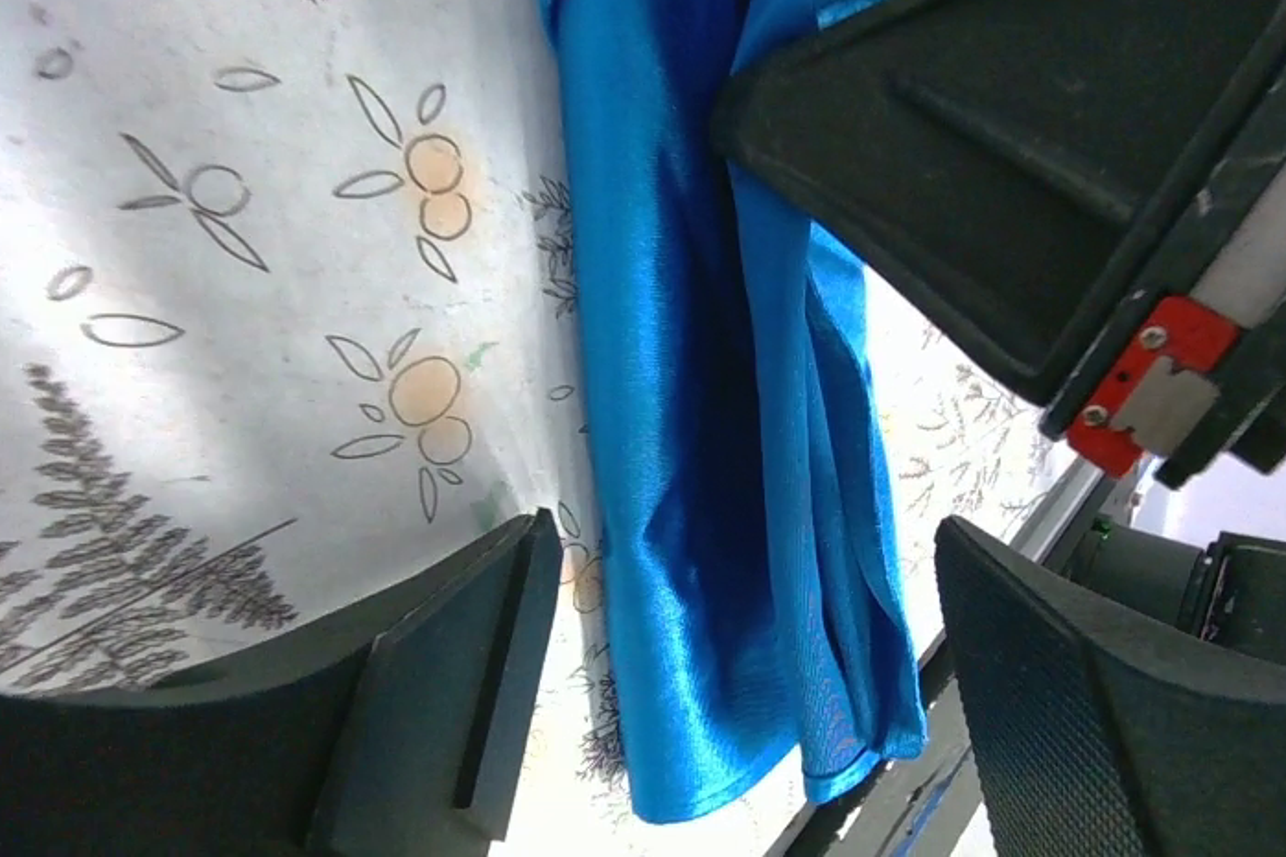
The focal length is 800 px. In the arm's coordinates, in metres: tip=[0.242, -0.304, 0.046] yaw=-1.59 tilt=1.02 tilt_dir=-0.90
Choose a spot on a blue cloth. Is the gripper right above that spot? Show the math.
Blue cloth: at (791, 478)
Spot straight below the gripper: (662, 496)
Gap right in the image ≈ 0.008 m
Gap up in the image ≈ 0.008 m
Image right, in the arm's axes = (cos(yaw), sin(yaw)) = (cos(-1.59), sin(-1.59)) = (-0.019, -1.000)
Image up, in the arm's axes = (-sin(yaw), cos(yaw)) = (1.000, -0.019)
Move = gap right · image right + gap up · image up = 0.008 · (-0.019, -1.000) + 0.008 · (1.000, -0.019) = (0.008, -0.008) m
New position = tip + move = (0.242, -0.304) + (0.008, -0.008) = (0.250, -0.312) m
Length of the move = √(0.008² + (-0.008)²) = 0.011 m
Lined up (within 0.02 m)? 0.011 < 0.02, so yes
